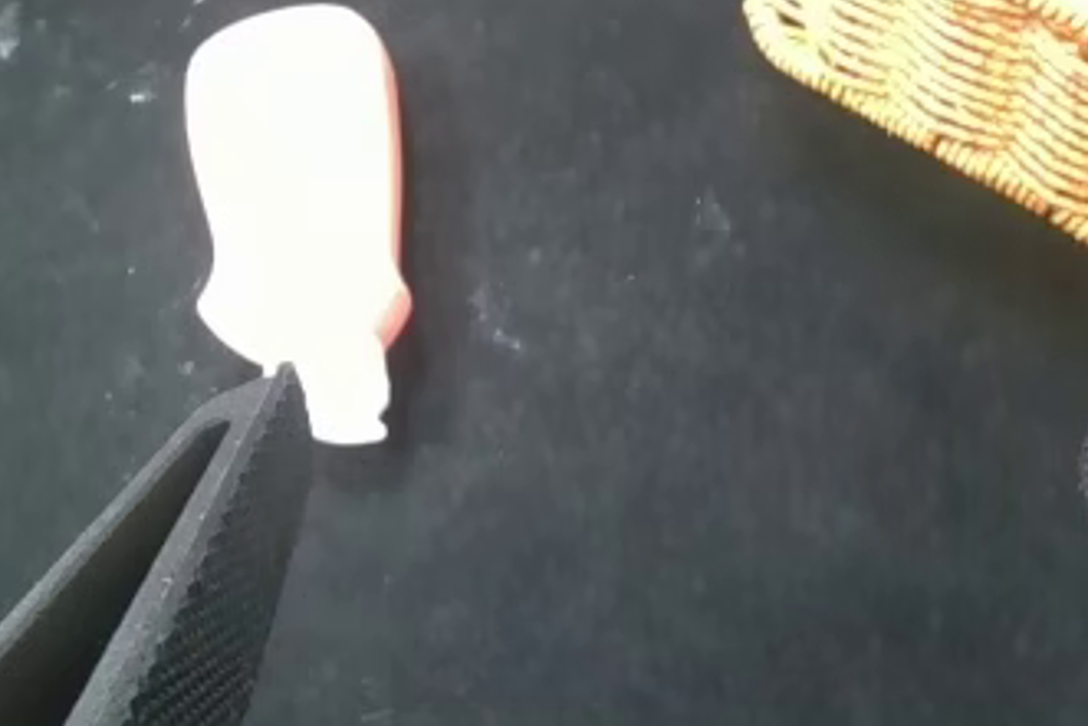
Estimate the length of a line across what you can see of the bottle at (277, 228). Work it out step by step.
True span ≈ 4.9 cm
Edge pixels: (210, 233), (400, 221)
Span in the image = √((400 - 210)² + (233 - 221)²) = 190 px
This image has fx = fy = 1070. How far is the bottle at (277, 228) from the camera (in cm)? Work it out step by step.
Depth = focal length × true span / span in the image = 1070 × 4.9 / 190 = 27.6 cm
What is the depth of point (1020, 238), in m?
0.255
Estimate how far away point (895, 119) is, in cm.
26.3
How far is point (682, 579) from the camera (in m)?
0.242
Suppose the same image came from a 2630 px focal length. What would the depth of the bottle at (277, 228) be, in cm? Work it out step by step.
Depth = focal length × true span / span in the image = 2630 × 4.9 / 190 = 67.8 cm
